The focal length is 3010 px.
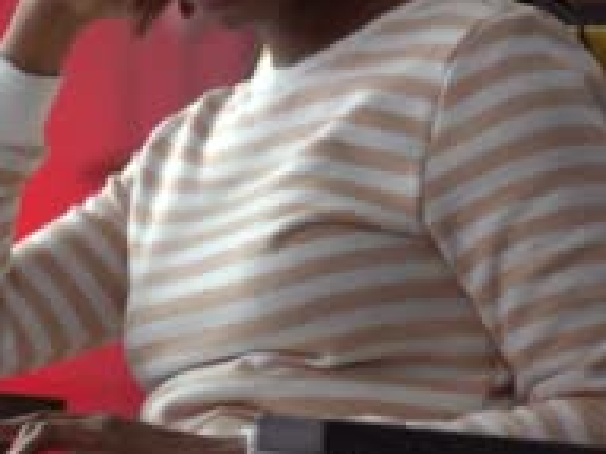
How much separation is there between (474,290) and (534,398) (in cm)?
8

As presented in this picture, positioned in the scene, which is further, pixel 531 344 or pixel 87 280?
pixel 87 280

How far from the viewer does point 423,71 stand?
72.5 inches

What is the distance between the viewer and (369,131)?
6.06 ft

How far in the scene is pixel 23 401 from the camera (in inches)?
80.7

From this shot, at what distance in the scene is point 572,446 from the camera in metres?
1.64

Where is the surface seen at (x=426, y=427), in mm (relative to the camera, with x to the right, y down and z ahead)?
(66, 106, 1606)

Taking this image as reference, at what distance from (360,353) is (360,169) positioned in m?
0.11

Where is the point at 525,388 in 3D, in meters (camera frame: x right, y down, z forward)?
(0.13, 0.09, 1.76)

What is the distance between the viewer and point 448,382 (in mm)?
1826

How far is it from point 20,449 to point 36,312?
0.37 metres

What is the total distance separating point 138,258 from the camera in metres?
2.00

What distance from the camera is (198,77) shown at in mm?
5043

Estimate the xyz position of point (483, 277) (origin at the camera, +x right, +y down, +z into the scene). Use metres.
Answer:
(0.11, 0.03, 1.77)

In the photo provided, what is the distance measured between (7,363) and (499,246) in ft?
1.54

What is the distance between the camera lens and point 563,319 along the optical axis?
1.73 m

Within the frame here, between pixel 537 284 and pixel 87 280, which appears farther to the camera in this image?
pixel 87 280

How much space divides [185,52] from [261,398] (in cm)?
321

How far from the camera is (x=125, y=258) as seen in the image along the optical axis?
2.10 meters

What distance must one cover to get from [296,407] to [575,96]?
10.1 inches
